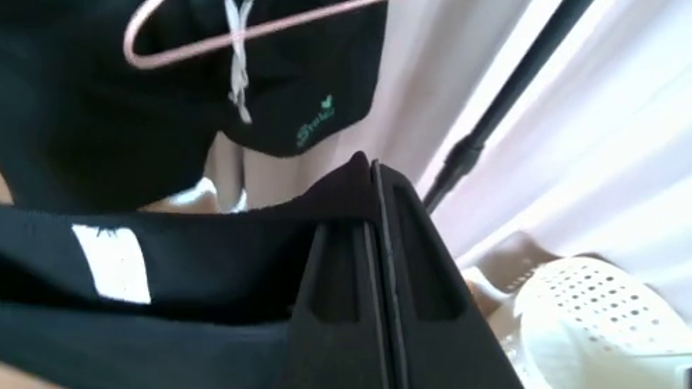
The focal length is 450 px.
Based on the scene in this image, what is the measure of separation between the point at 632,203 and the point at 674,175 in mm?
107

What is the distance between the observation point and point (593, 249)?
1075 mm

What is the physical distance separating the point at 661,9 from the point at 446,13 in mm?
274

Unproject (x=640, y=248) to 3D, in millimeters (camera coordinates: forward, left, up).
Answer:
(1015, -651, -119)

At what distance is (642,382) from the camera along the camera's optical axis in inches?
44.94

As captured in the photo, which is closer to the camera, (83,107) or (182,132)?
(83,107)

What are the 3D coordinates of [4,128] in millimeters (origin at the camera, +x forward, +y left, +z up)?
(414, 316, 62)

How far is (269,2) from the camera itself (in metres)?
0.412

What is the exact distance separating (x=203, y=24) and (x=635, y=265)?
108.5 centimetres

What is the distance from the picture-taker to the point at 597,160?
77.5cm

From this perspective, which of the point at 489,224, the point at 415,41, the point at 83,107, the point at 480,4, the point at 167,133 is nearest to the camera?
the point at 83,107

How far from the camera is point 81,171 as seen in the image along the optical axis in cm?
51.1

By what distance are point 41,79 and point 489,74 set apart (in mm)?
560

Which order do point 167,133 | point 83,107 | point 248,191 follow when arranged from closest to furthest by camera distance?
point 83,107, point 167,133, point 248,191

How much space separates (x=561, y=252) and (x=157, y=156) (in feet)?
3.147

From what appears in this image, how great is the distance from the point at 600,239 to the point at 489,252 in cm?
27.9

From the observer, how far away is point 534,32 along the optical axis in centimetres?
59.8

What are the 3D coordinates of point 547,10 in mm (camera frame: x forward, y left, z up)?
(569, -249, 227)

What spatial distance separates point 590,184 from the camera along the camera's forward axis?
87.9 centimetres

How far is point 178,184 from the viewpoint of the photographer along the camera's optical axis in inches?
26.75

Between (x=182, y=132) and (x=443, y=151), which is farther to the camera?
(x=443, y=151)

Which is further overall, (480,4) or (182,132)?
(480,4)

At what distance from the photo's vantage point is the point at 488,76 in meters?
0.678
